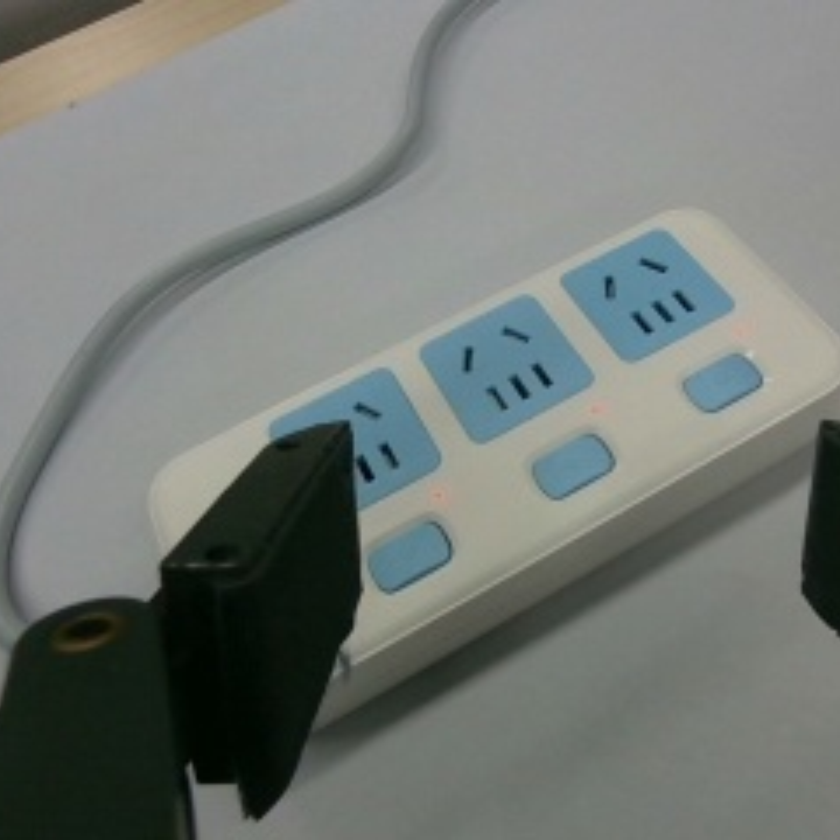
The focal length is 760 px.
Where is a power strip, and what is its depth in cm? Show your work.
Position in the image: (561, 418)
Edges: (434, 329), (578, 577)
Size in the image = sqrt((578 - 434)^2 + (577 - 329)^2) = 287 px
Actual size ≈ 7.3 cm
Depth = focal length * actual size / size in the image = 760 * 7.3 / 287 = 19.3 cm
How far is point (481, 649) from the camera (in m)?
0.185
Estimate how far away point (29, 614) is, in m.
0.201
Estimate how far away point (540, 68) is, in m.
0.301
